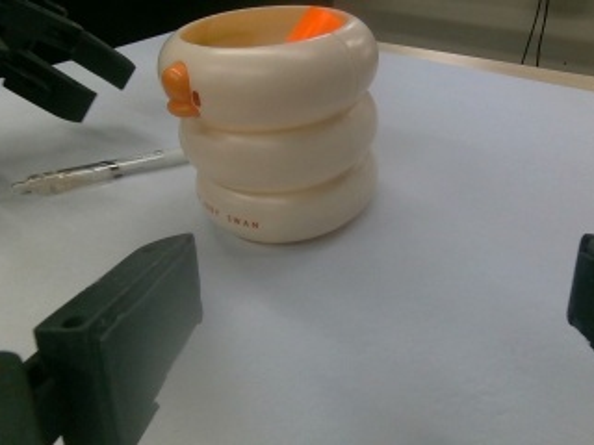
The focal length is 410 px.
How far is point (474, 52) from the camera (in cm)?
137.2
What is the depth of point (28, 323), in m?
0.180
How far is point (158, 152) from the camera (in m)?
0.294
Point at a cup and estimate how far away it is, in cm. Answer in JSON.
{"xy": [273, 121], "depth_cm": 16.6}
